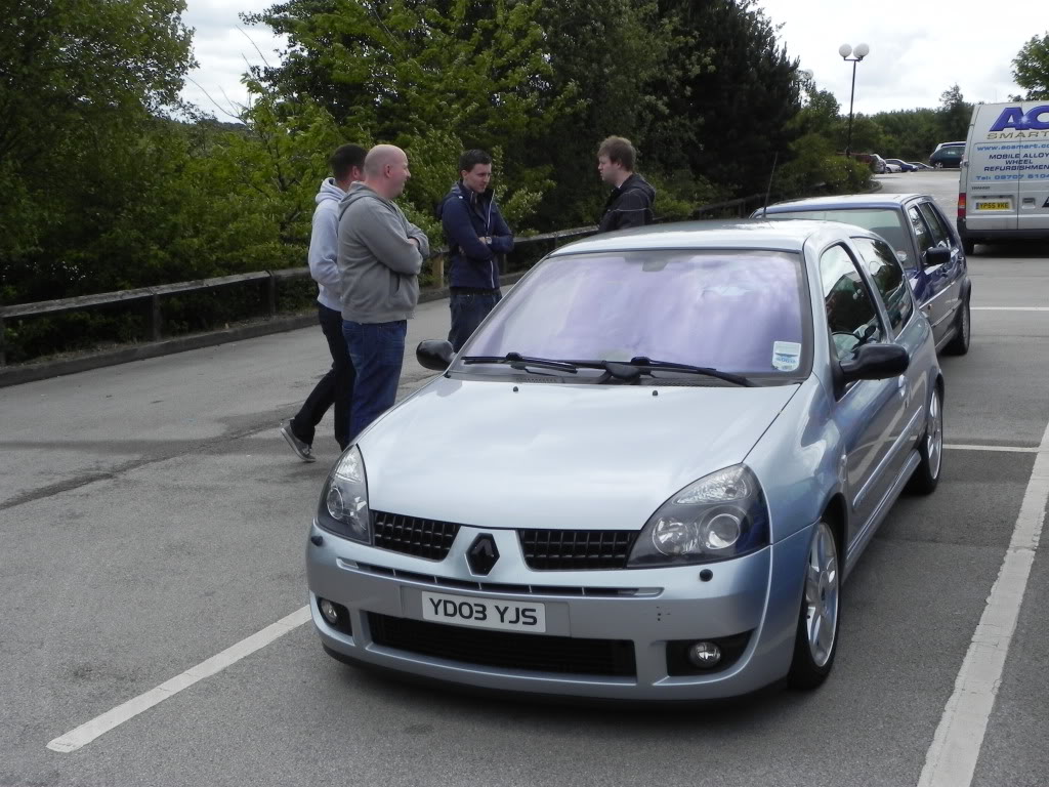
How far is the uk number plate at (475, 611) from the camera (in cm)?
342.9
